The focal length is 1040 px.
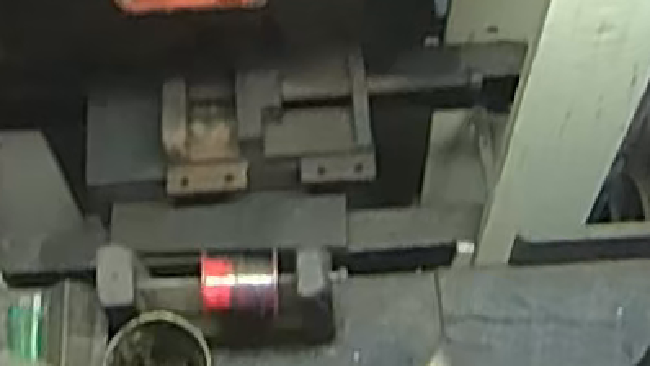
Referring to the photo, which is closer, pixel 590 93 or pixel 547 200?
pixel 590 93

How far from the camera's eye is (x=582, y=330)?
871mm

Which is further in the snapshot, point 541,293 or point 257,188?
point 257,188

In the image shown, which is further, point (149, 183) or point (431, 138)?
point (431, 138)

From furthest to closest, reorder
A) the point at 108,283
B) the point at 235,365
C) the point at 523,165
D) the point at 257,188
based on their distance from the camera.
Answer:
the point at 257,188 → the point at 523,165 → the point at 235,365 → the point at 108,283

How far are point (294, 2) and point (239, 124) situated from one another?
503 millimetres

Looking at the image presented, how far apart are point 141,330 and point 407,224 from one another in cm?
46.1

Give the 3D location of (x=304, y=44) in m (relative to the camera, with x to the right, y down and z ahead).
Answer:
(-0.029, -0.202, 1.535)

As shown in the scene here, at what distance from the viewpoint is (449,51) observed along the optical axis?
50.97 inches

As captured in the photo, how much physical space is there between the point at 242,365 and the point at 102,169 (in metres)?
0.374

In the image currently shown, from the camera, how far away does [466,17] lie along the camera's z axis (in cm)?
126.7

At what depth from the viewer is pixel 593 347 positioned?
86.7cm

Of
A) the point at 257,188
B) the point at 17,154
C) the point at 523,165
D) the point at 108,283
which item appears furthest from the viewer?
the point at 17,154

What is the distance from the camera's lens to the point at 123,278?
0.726 metres

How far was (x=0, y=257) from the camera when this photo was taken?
3.777ft

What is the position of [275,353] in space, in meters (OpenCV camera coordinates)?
(-0.040, 0.139, 0.849)

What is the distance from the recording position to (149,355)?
2.648 ft

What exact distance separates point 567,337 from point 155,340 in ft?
1.114

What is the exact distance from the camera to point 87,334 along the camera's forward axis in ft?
2.529

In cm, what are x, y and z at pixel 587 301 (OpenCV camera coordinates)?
(22.6, 10.2, 88.4)

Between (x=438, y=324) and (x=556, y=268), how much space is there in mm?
122

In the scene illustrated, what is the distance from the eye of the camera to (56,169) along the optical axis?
5.000 ft

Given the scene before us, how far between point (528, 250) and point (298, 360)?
21.4 centimetres
